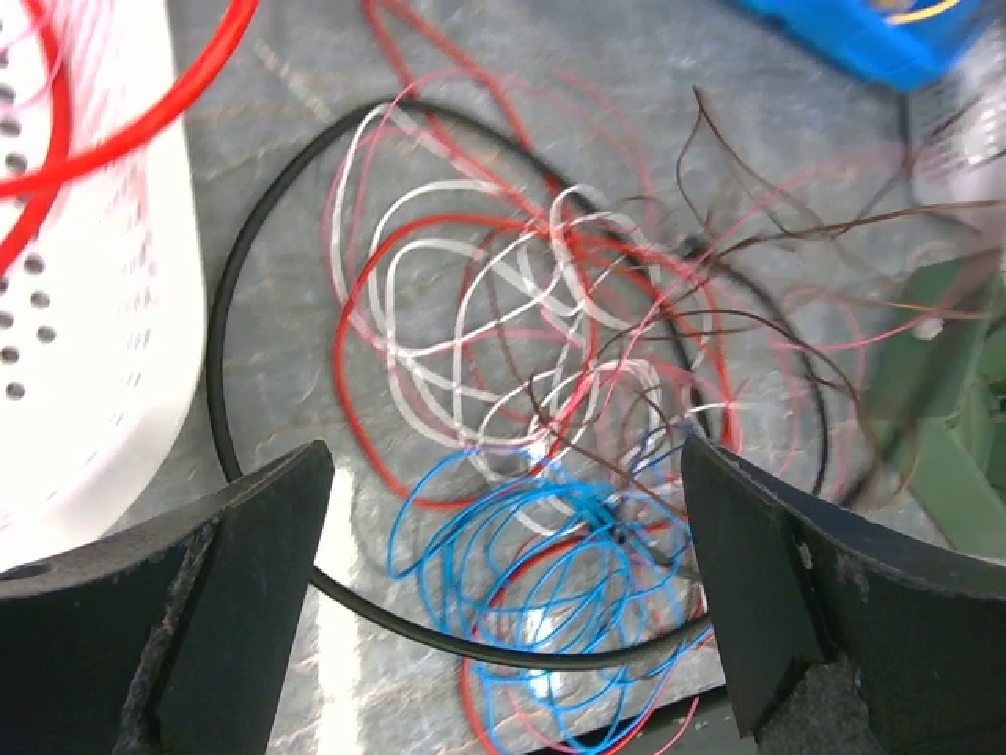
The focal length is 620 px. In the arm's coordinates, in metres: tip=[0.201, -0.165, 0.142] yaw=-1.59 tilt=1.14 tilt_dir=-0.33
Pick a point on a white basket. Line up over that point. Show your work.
White basket: at (102, 315)
Where the gripper would land: (339, 469)
Offset right in the picture ~ -0.088 m
Offset up in the picture ~ 0.051 m
Picture right, in the arm's axes = (cos(yaw), sin(yaw)) = (cos(-1.59), sin(-1.59)) = (-0.019, -1.000)
Picture up, in the arm's axes = (-sin(yaw), cos(yaw)) = (1.000, -0.019)
Move = offset right * picture right + offset up * picture up = -0.088 * (-0.019, -1.000) + 0.051 * (1.000, -0.019) = (0.053, 0.087) m
Target = tip + move = (0.201, -0.165) + (0.053, 0.087) = (0.254, -0.078) m
Distance to move = sqrt(0.053**2 + 0.087**2) = 0.102 m
Lined up before the move (within 0.02 m)? 0.102 >= 0.02, so no
